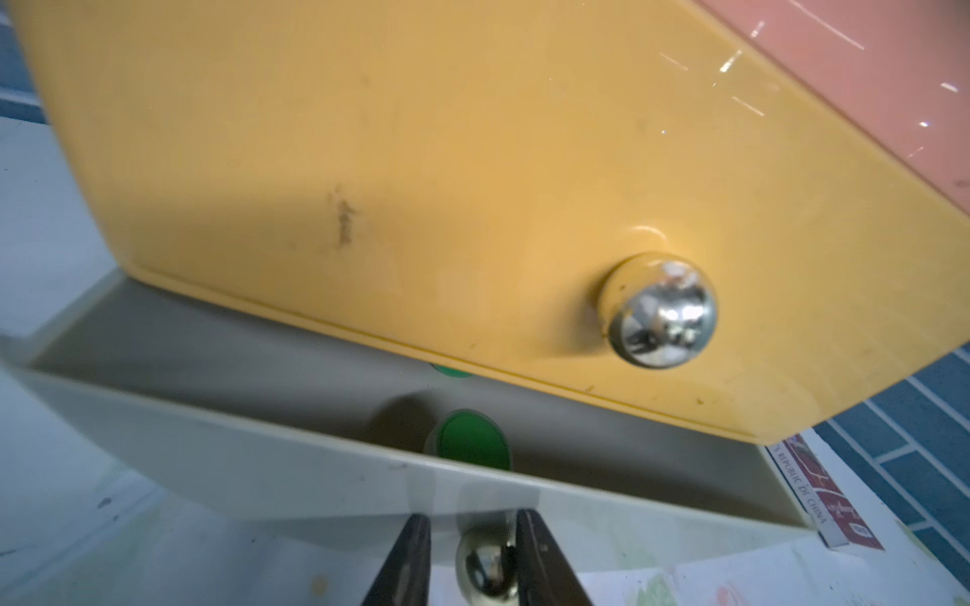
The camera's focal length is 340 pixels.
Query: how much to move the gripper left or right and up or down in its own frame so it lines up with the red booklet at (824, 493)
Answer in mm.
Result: right 301 mm and down 163 mm
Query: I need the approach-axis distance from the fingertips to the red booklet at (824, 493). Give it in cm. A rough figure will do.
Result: 14 cm
